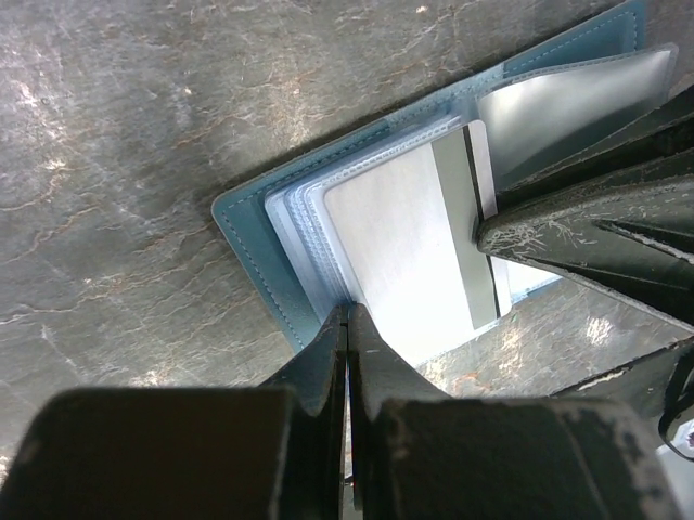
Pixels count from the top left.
Roughly how far is pixel [492, 222] from pixel [332, 193] in the actual scene?
(A) 2 inches
(B) 6 inches
(C) 1 inch
(D) 4 inches
A
Please report the distance between the lens and pixel [503, 150].
(A) 2 inches
(B) 3 inches
(C) 1 inch
(D) 6 inches
D
Which one is less deep in the scene, pixel [205, 139] or pixel [420, 212]?
(A) pixel [420, 212]
(B) pixel [205, 139]
B
